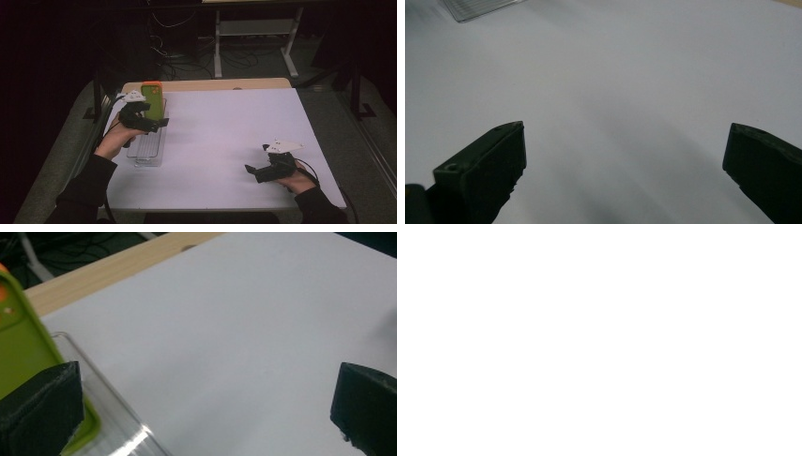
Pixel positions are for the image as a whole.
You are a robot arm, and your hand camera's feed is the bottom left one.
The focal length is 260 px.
<question>Estimate how far from the lens point (100, 321) is. Round it.</question>
<answer>Its depth is about 0.32m.</answer>
<question>Estimate how far from the lens point (245, 366) is. Round it.</question>
<answer>Its depth is about 0.30m.</answer>
<question>Estimate how far from the lens point (294, 235) is. Round it.</question>
<answer>Its depth is about 0.52m.</answer>
<question>Estimate how far from the lens point (335, 360) is. Round it.</question>
<answer>Its depth is about 0.32m.</answer>
<question>Estimate how far from the lens point (172, 385) is. Round it.</question>
<answer>Its depth is about 0.27m.</answer>
<question>Estimate how far from the lens point (138, 262) is. Round it.</question>
<answer>Its depth is about 0.45m.</answer>
<question>I'd like the distance from the camera to point (132, 244). Round it.</question>
<answer>About 1.79m.</answer>
